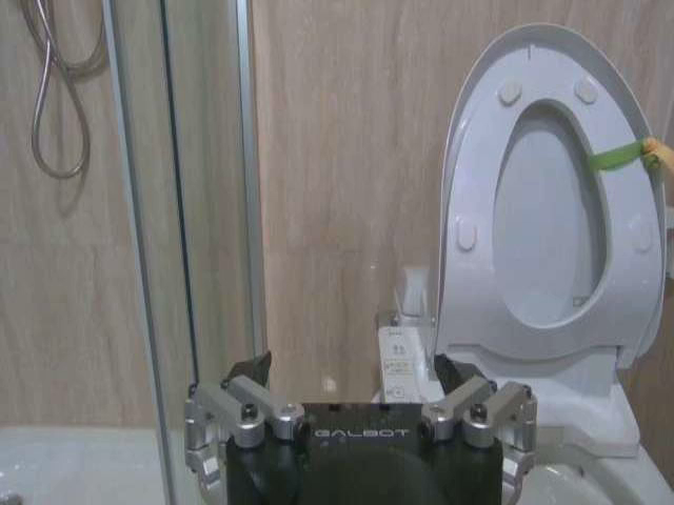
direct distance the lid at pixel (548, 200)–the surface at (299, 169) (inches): 23.1
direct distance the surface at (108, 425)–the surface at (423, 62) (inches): 49.1
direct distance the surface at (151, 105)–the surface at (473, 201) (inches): 21.7
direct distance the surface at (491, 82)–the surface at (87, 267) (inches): 44.6
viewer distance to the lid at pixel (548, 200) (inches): 25.3
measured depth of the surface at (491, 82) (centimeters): 60.7
